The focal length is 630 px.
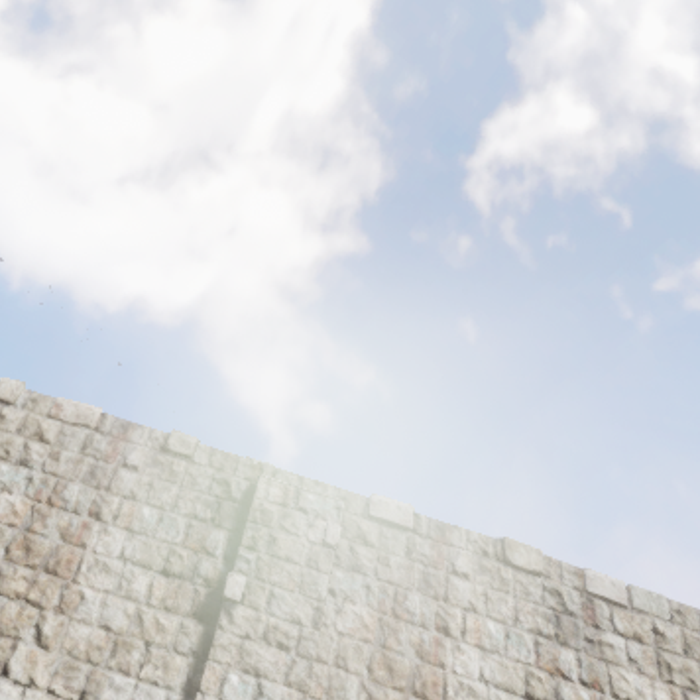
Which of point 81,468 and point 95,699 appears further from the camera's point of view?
point 81,468

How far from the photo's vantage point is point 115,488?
875 cm

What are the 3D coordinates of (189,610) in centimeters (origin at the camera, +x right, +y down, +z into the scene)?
(-215, 342, 815)

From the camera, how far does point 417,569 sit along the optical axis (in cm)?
935

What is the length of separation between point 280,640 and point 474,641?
2.71 metres

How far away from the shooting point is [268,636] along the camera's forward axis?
8028mm

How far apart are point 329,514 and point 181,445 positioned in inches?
95.1

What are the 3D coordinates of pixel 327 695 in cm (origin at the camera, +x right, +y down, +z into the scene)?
(-36, 431, 808)

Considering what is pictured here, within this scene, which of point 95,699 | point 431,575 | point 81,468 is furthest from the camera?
point 431,575

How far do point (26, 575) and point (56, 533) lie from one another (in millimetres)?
615

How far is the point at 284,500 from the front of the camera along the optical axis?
9120 mm

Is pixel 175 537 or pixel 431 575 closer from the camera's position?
pixel 175 537

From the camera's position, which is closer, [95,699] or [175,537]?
[95,699]

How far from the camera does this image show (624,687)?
9261mm

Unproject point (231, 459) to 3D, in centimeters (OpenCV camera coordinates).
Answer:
(-189, 170, 956)

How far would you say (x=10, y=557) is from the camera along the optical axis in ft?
25.9

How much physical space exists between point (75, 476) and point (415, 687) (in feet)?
17.6

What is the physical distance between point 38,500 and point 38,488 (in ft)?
0.57

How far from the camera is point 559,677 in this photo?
909cm

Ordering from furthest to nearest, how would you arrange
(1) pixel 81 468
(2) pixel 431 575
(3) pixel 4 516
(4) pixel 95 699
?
(2) pixel 431 575 > (1) pixel 81 468 > (3) pixel 4 516 > (4) pixel 95 699

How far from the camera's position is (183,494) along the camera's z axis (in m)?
8.99

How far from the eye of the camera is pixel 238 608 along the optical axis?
811 centimetres

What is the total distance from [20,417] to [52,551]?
2.14 metres
